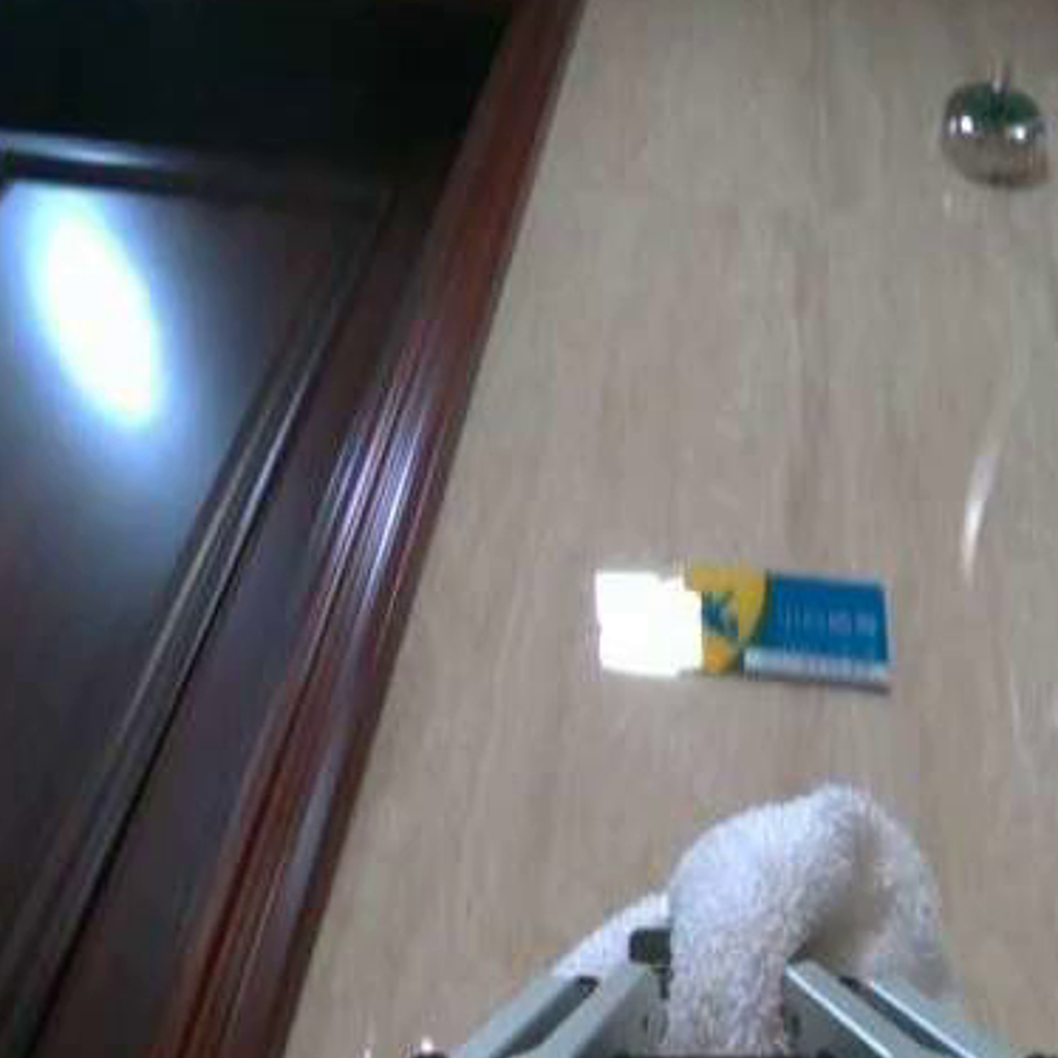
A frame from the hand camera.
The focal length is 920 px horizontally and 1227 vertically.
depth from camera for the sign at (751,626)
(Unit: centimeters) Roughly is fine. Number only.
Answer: 49
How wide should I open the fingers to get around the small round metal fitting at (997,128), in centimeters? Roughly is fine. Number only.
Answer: 9
